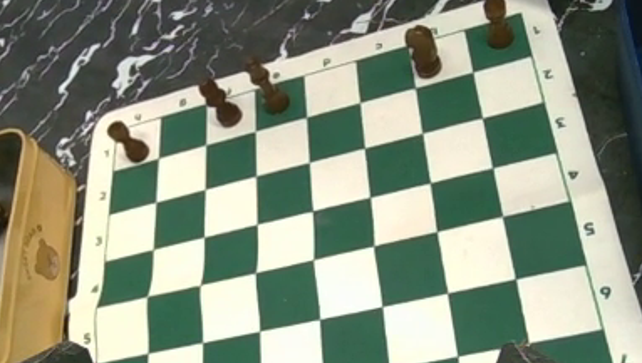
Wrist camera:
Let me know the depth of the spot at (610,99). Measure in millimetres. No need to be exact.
425mm.
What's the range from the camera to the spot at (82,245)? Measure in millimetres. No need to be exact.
498mm or so.
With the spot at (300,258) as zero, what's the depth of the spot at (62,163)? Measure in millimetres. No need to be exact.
It's 116mm deeper.
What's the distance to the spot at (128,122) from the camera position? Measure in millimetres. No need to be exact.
547mm from the camera.
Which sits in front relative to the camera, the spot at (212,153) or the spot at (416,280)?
The spot at (416,280) is closest.
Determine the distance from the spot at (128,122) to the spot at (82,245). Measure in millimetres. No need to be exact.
Approximately 101mm.
